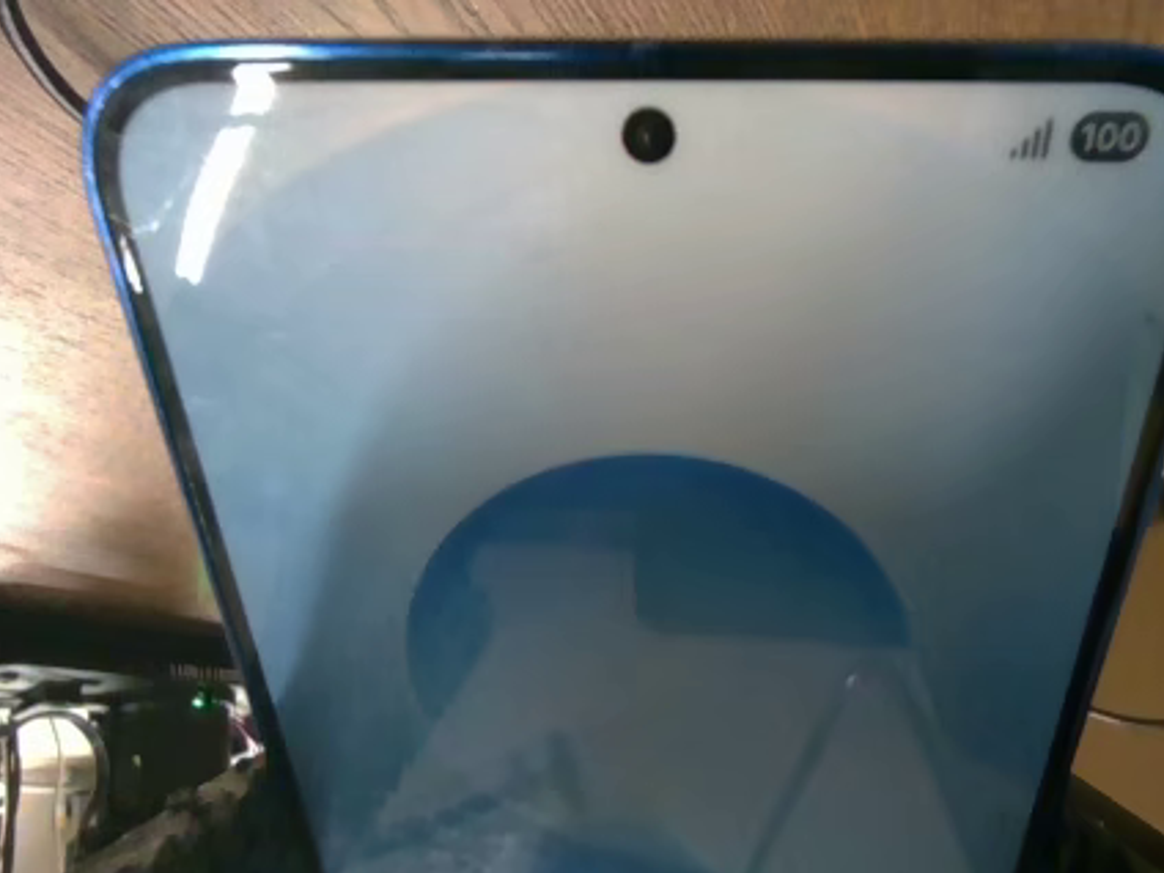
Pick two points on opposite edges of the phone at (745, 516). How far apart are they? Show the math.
Actual size ≈ 7.4 cm
Edge pixels: (196, 516), (1146, 516)
Size in the image = 1146 − 196 = 950 px
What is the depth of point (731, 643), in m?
0.07
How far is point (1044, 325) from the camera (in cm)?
6.0
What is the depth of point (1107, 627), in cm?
7.2
